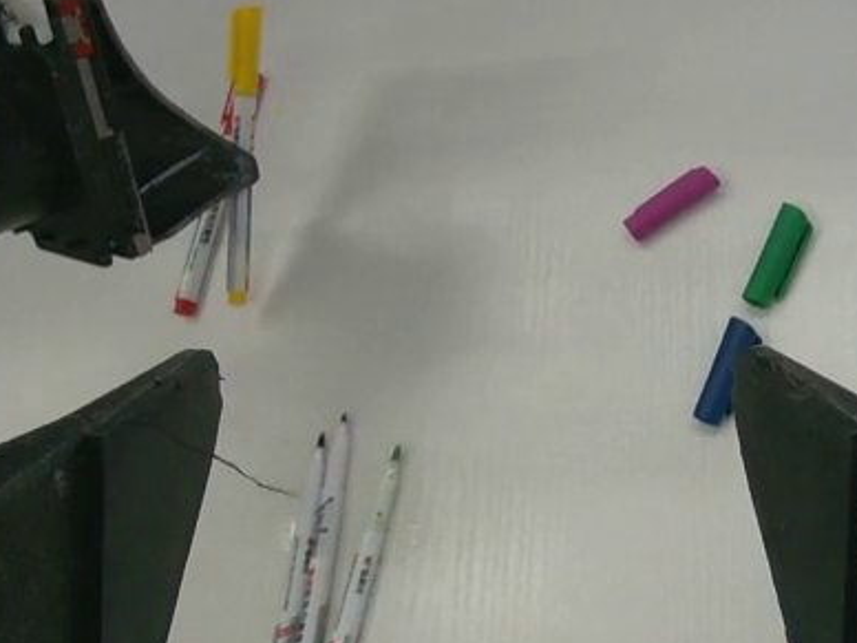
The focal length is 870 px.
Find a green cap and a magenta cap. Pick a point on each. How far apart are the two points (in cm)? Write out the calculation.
Green cap: pixel (776, 255), depth ≈ 33.6 cm
Magenta cap: pixel (672, 202), depth ≈ 36.1 cm
Offset across the image ≈ 4.2 cm
Depth offset = 36.1 - 33.6 = 2.5 cm
Total distance = √(offset across the image² + depth offset²) = √(4.2² + 2.5²) = 4.9 cm
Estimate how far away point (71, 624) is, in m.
0.096
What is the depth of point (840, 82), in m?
0.360
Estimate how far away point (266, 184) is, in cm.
45.9
